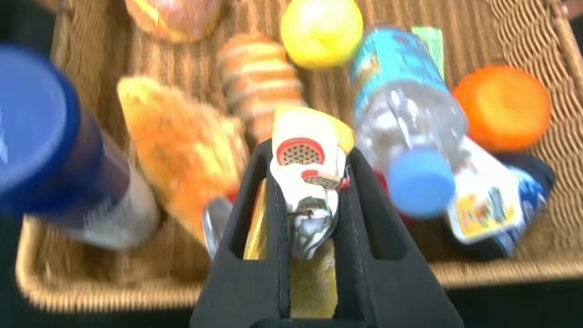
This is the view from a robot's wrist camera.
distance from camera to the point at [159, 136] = 23 centimetres
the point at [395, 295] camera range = 8 centimetres
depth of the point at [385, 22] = 36 centimetres
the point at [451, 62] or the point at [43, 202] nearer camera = the point at [43, 202]
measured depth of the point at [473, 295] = 28 centimetres
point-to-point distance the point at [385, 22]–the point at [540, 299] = 29 centimetres
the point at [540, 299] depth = 29 centimetres
